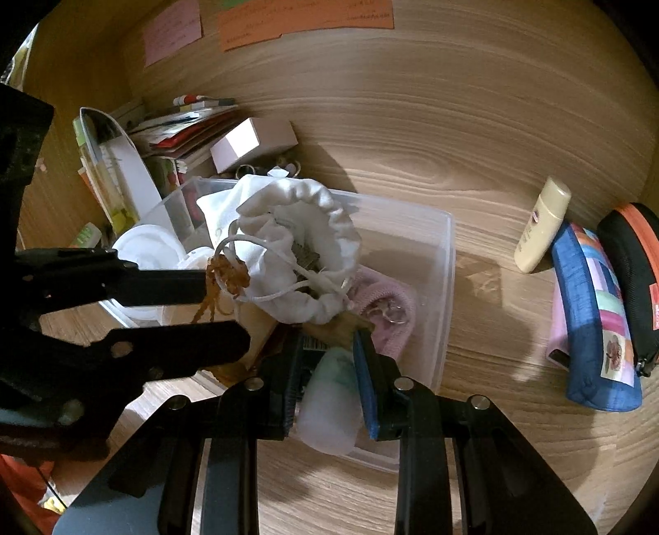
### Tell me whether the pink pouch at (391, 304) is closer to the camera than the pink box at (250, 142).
Yes

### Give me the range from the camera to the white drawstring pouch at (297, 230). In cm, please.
Looks like 12.0 centimetres.

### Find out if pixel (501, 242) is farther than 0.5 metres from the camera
No

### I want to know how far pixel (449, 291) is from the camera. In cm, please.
It's about 11.8 centimetres away.

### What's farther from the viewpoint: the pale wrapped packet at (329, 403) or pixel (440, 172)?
pixel (440, 172)

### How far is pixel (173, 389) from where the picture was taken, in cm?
Maybe 16.0 centimetres.

